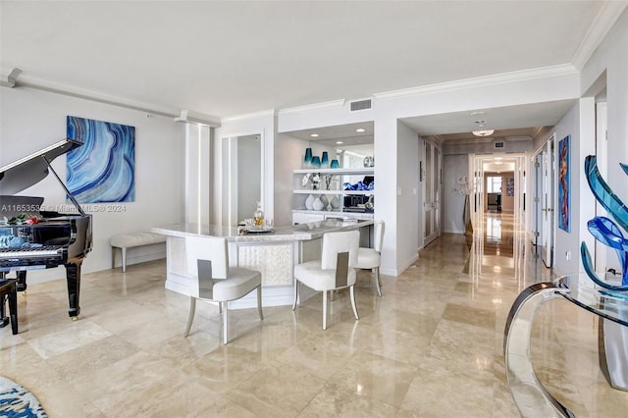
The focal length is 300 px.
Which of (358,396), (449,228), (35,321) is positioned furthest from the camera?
(449,228)

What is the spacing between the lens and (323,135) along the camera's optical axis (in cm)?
618

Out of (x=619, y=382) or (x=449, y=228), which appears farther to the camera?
(x=449, y=228)

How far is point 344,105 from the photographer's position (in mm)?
5109

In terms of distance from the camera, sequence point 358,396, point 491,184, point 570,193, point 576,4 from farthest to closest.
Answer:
point 491,184
point 570,193
point 576,4
point 358,396

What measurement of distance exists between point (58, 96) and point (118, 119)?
84 centimetres

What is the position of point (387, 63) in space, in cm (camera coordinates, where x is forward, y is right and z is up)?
(357, 86, 171)

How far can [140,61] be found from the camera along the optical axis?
11.8 ft

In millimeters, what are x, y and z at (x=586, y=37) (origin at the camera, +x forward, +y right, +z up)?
(2932, 2625, 1650)

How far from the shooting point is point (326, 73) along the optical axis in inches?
153

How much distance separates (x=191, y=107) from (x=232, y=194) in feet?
6.04

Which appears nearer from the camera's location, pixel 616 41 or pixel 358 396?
pixel 358 396

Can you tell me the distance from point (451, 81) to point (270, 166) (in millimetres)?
3289

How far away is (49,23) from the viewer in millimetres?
2785

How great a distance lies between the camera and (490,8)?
250cm

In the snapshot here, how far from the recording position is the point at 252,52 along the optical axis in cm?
332

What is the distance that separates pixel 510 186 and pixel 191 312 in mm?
19888

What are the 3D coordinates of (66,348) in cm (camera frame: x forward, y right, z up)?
(258, -210, -119)

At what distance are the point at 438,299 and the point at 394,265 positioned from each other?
1.12 metres

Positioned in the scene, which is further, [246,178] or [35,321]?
[246,178]

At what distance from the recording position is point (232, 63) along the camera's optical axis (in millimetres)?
3611

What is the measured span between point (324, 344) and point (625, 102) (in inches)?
119

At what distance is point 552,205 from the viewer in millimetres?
5371
